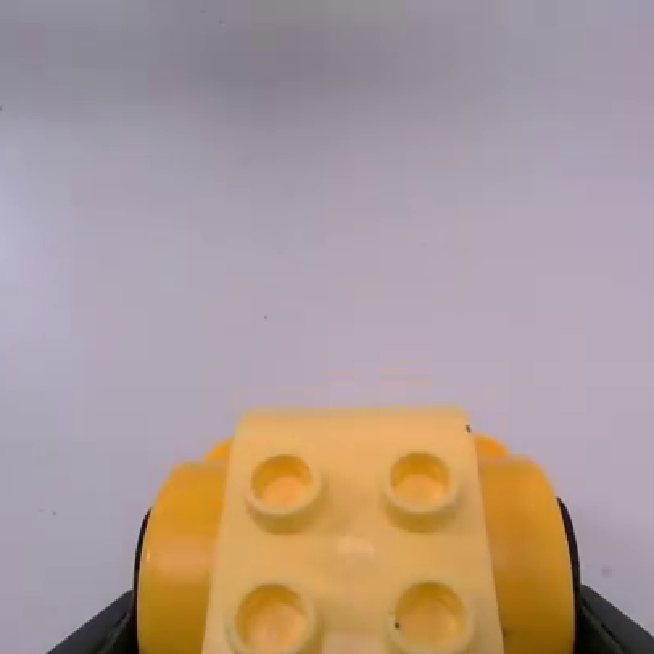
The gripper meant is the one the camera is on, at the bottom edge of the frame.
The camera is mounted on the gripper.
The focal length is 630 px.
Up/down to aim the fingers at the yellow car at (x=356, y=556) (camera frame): Up.
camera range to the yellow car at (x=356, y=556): 7.1 cm.
